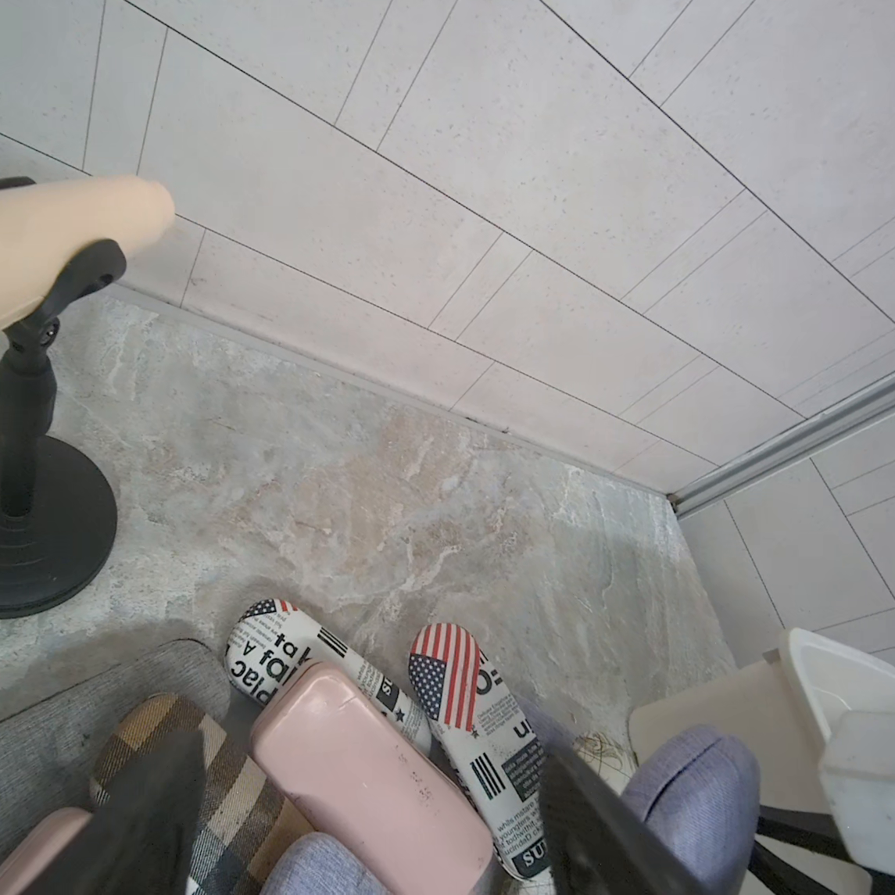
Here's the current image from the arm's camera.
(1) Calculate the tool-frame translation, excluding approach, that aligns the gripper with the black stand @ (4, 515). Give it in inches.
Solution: Go 8.6 in left and 3.2 in down.
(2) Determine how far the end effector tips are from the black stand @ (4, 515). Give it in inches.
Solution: Estimated at 12.0 in.
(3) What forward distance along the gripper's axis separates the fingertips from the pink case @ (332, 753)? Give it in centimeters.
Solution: 13.7 cm ahead.
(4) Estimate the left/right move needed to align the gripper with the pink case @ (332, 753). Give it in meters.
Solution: Estimate: 0.026 m left.
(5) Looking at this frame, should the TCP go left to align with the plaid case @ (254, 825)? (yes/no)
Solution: Yes
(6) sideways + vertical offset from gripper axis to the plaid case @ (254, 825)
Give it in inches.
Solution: It's 2.5 in left and 7.7 in down in the gripper's frame.
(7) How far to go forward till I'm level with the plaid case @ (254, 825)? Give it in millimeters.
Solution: 96 mm ahead.
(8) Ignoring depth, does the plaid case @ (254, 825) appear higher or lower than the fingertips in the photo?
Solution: The plaid case @ (254, 825) is lower in the photo.
